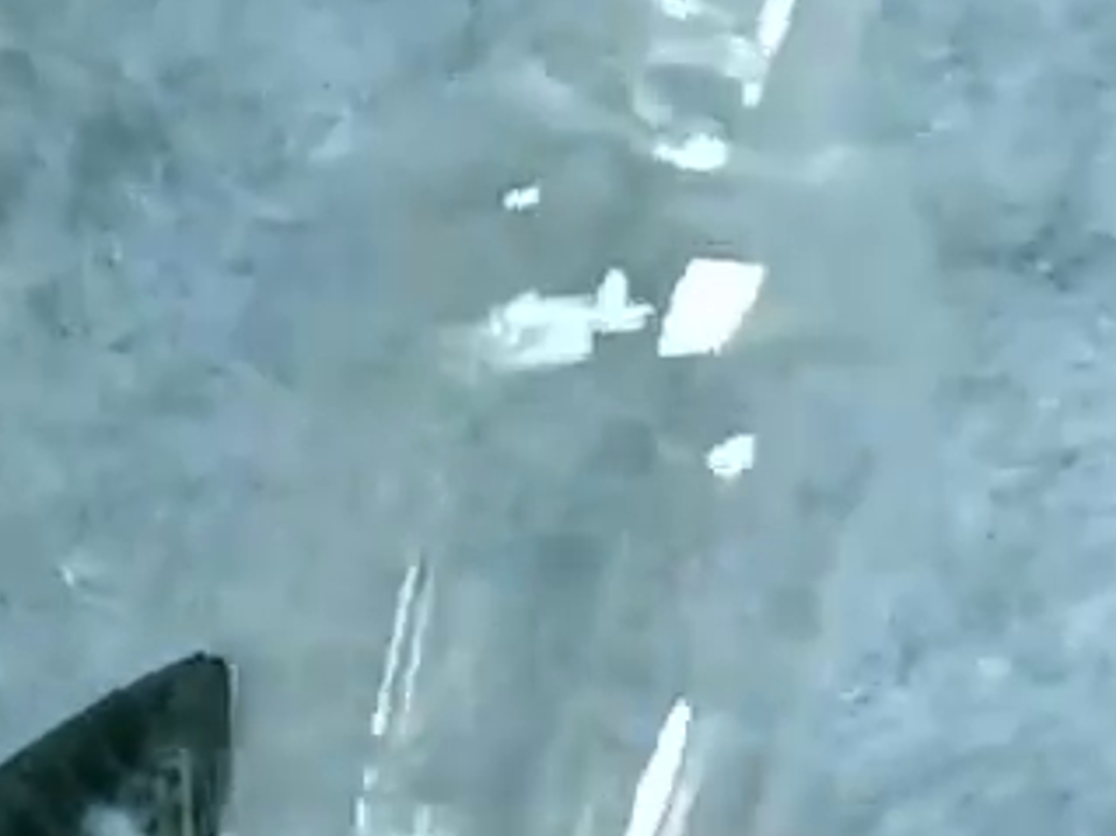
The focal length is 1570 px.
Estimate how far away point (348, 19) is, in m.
0.115
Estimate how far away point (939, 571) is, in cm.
13.4
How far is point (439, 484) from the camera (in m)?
0.131
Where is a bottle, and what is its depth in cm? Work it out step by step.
Position in the image: (613, 404)
Edge pixels: (288, 501), (845, 608)
Apparent size = sqrt((845 - 288)^2 + (608 - 501)^2) = 567 px
Real size ≈ 4.9 cm
Depth = focal length * real size / apparent size = 1570 * 4.9 / 567 = 13.6 cm
